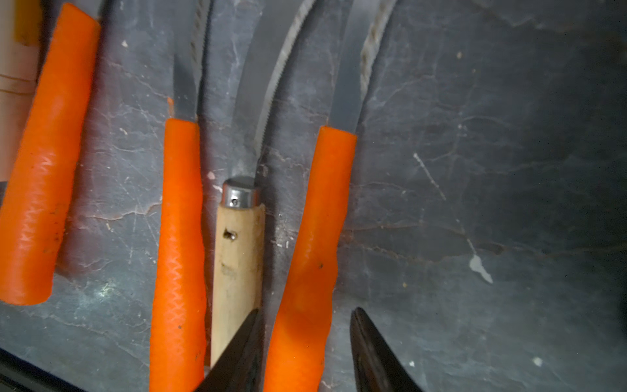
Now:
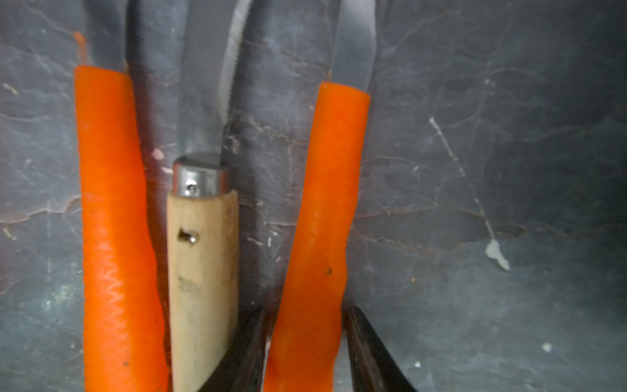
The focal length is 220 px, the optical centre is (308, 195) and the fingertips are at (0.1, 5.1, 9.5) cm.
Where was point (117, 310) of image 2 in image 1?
[178, 286]
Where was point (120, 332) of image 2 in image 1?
[178, 302]
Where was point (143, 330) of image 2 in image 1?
[193, 303]
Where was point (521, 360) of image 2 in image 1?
[512, 371]
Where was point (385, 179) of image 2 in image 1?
[378, 199]
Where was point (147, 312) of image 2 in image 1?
[196, 290]
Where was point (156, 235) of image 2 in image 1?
[206, 234]
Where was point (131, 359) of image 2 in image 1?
[183, 324]
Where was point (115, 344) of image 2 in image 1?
[174, 311]
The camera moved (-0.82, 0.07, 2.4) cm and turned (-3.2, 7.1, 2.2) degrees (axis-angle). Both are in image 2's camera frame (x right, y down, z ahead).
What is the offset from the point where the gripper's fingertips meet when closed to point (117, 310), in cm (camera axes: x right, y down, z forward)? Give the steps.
Same point in image 1: (178, 286)
Lens distortion: small
Corrected for the turn = (178, 286) rotated by (3.2, -7.1, -2.2) degrees = (145, 285)
Parallax in x = 145 - 117 = 28 px
Pixels from centre = 145 - 308 = -163 px
Depth = (focal length · move right - pixels from centre · move ahead) / parallax = (220 · (-0.82) - (-163) · 2.4) / 28 = (-180.4 - (-391.2)) / 28 = 210.8 / 28 = 7.5 cm
Right of the camera ≈ -6.6 cm
Down from the camera ≈ 3.7 cm
From the fingertips = (right, down, depth) - fingertips = (-6.6, 3.7, 7.5) - (0.1, 5.1, 9.5) = (-6.7, -1.4, -2.0) cm
If I closed now, would that point be between the fingertips? no
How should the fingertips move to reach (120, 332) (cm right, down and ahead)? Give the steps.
Same point in image 1: (178, 302)
Lens distortion: small
Corrected for the turn = (178, 302) rotated by (3.2, -7.1, -2.2) degrees = (147, 301)
Parallax in y = 301 - 332 = -31 px
Pixels from centre = 301 - 195 = 106 px
Depth = (focal length · move down - pixels from centre · move ahead) / parallax = (220 · 0.07 - 106 · 2.4) / (-31) = (15.4 - 254.4) / (-31) = -239 / (-31) = 7.7 cm
Right of the camera ≈ -6.6 cm
Down from the camera ≈ 4.5 cm
From the fingertips = (right, down, depth) - fingertips = (-6.6, 4.5, 7.7) - (0.1, 5.1, 9.5) = (-6.7, -0.6, -1.8) cm
If I closed now, would that point be between the fingertips? no
